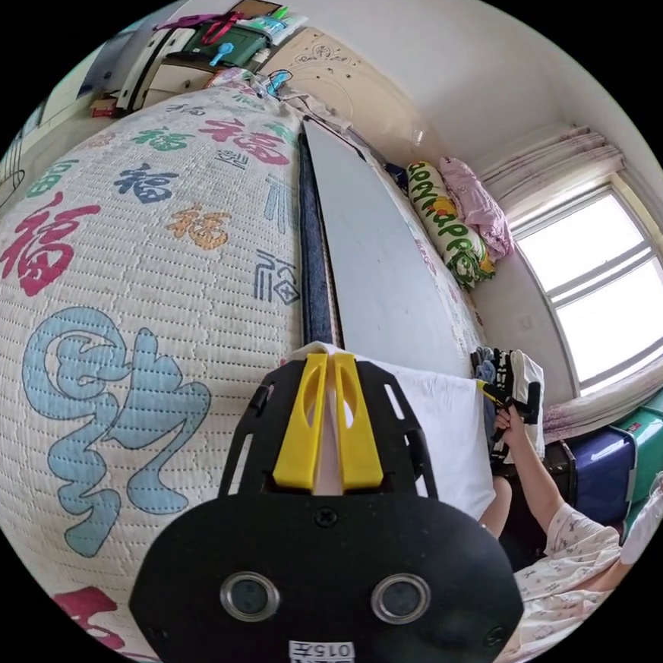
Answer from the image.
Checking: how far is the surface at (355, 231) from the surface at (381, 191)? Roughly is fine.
Approximately 80 cm
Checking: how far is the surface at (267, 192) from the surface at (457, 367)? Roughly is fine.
Approximately 86 cm
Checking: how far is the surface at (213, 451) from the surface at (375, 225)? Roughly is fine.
Approximately 82 cm
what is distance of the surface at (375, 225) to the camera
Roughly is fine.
Approximately 74 cm
